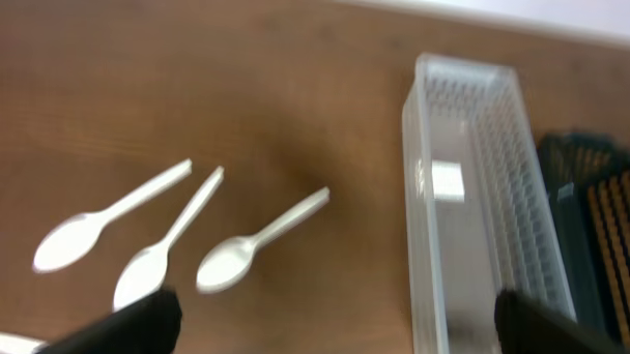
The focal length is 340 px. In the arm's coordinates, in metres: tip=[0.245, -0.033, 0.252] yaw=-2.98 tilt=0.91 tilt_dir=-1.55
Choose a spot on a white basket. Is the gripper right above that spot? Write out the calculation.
White basket: pixel (482, 238)
Where the gripper would land: (284, 333)
Offset right in the image ≈ 0.231 m
Offset up in the image ≈ 0.110 m
Image right, in the arm's axes = (cos(yaw), sin(yaw)) = (cos(-2.98), sin(-2.98)) = (-0.987, -0.161)
Image up, in the arm's axes = (-sin(yaw), cos(yaw)) = (0.161, -0.987)
Move = offset right × image right + offset up × image up = 0.231 × (-0.987, -0.161) + 0.110 × (0.161, -0.987) = (-0.210, -0.146) m
New position = tip + move = (0.245, -0.033) + (-0.210, -0.146) = (0.035, -0.179) m
Length of the move = √((-0.210)² + (-0.146)²) = 0.256 m
Lined up (within 0.02 m)? 0.256 ≥ 0.02, so no
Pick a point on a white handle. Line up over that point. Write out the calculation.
White handle: pixel (316, 200)
Where the gripper would land: (284, 333)
Offset right in the image ≈ 0.027 m
Offset up in the image ≈ 0.145 m
Image right, in the arm's axes = (cos(yaw), sin(yaw)) = (cos(-2.98), sin(-2.98)) = (-0.987, -0.161)
Image up, in the arm's axes = (-sin(yaw), cos(yaw)) = (0.161, -0.987)
Move = offset right × image right + offset up × image up = 0.027 × (-0.987, -0.161) + 0.145 × (0.161, -0.987) = (-0.003, -0.147) m
New position = tip + move = (0.245, -0.033) + (-0.003, -0.147) = (0.242, -0.180) m
Length of the move = √((-0.003)² + (-0.147)²) = 0.147 m
Lined up already (within 0.02 m)? 0.147 ≥ 0.02, so no
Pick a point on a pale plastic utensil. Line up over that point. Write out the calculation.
Pale plastic utensil: pixel (141, 278)
Where the gripper would land: (284, 333)
Offset right in the image ≈ -0.142 m
Offset up in the image ≈ 0.047 m
Image right, in the arm's axes = (cos(yaw), sin(yaw)) = (cos(-2.98), sin(-2.98)) = (-0.987, -0.161)
Image up, in the arm's axes = (-sin(yaw), cos(yaw)) = (0.161, -0.987)
Move = offset right × image right + offset up × image up = -0.142 × (-0.987, -0.161) + 0.047 × (0.161, -0.987) = (0.148, -0.024) m
New position = tip + move = (0.245, -0.033) + (0.148, -0.024) = (0.393, -0.057) m
Length of the move = √(0.148² + (-0.024)²) = 0.150 m
Lined up already (within 0.02 m)? 0.150 ≥ 0.02, so no
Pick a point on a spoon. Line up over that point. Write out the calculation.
Spoon: pixel (69, 241)
Where the gripper would land: (284, 333)
Offset right in the image ≈ -0.216 m
Offset up in the image ≈ 0.079 m
Image right, in the arm's axes = (cos(yaw), sin(yaw)) = (cos(-2.98), sin(-2.98)) = (-0.987, -0.161)
Image up, in the arm's axes = (-sin(yaw), cos(yaw)) = (0.161, -0.987)
Move = offset right × image right + offset up × image up = -0.216 × (-0.987, -0.161) + 0.079 × (0.161, -0.987) = (0.226, -0.043) m
New position = tip + move = (0.245, -0.033) + (0.226, -0.043) = (0.471, -0.076) m
Length of the move = √(0.226² + (-0.043)²) = 0.230 m
Lined up already (within 0.02 m)? 0.230 ≥ 0.02, so no
